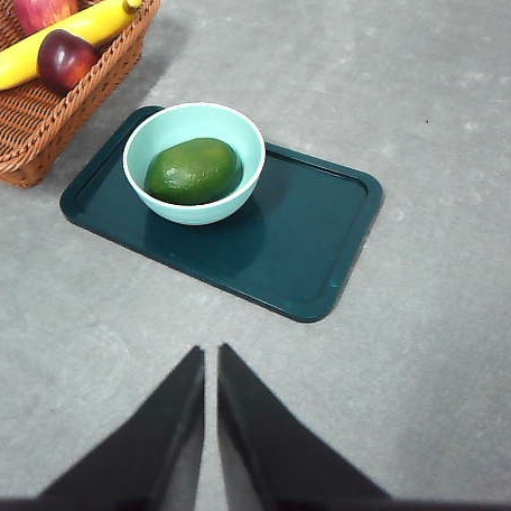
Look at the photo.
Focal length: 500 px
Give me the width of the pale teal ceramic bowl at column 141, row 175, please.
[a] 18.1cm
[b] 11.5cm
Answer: b
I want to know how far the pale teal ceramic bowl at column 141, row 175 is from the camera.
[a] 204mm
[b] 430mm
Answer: b
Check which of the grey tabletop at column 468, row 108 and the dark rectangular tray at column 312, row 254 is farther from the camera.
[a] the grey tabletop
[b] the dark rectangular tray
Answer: a
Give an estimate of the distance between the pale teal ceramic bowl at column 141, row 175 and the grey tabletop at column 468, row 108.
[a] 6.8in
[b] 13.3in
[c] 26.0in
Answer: b
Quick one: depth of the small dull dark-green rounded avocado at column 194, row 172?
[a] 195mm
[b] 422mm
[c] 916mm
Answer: b
